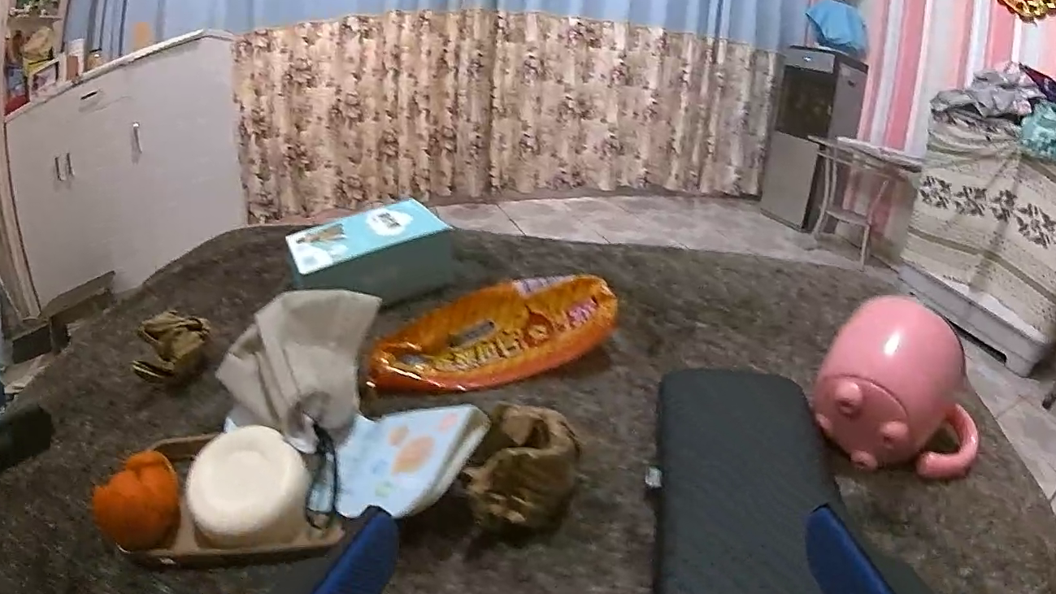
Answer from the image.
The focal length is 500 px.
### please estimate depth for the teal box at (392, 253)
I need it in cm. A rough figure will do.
About 30 cm from the camera.

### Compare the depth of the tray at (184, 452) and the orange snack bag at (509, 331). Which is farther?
The farther one is the orange snack bag.

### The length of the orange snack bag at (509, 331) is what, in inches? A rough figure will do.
My estimate is 6 in.

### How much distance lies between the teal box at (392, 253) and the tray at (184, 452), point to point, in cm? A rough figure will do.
I get 18 cm.

